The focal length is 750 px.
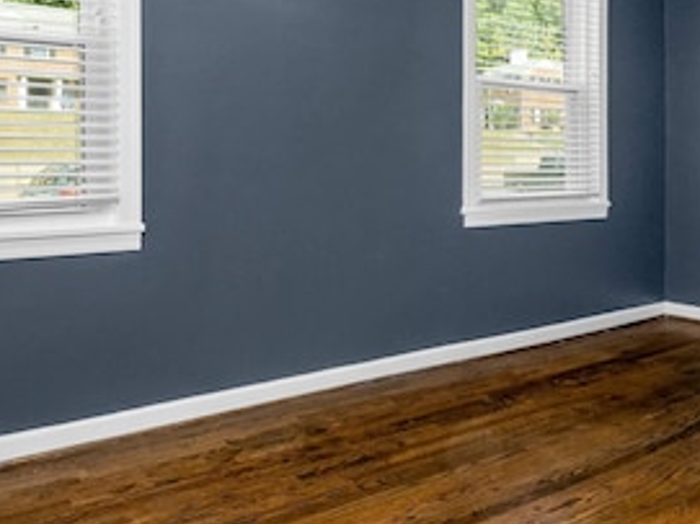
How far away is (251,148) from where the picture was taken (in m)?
3.50

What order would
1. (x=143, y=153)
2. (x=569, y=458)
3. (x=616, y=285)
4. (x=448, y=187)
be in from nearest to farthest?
(x=569, y=458) → (x=143, y=153) → (x=448, y=187) → (x=616, y=285)

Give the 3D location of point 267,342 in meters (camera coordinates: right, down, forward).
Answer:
(-0.34, 0.35, 3.65)

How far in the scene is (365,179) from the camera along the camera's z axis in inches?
150

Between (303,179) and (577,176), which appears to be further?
(577,176)

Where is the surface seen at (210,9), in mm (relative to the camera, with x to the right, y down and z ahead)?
(-572, -1095, 3342)

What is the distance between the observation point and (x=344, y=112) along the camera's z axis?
3704mm

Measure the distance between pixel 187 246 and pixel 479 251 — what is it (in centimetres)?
159

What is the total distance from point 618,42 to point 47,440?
12.4ft

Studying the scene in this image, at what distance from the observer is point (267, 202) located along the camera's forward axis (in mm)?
3574

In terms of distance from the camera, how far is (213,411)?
11.6 feet

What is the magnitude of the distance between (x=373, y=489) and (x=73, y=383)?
4.28ft

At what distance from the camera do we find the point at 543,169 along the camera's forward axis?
4510 millimetres

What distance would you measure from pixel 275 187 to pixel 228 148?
0.89ft

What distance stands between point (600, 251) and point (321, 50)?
2.28 m

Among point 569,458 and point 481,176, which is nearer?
point 569,458

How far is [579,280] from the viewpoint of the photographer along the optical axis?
4.61 meters

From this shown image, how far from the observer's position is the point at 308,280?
372 cm

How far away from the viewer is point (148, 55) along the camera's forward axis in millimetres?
3249

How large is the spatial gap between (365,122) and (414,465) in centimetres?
172

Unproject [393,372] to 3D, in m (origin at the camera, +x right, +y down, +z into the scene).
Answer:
(0.25, 0.56, 3.98)

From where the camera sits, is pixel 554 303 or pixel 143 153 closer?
pixel 143 153

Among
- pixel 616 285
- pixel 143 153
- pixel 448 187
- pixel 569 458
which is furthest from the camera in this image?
pixel 616 285
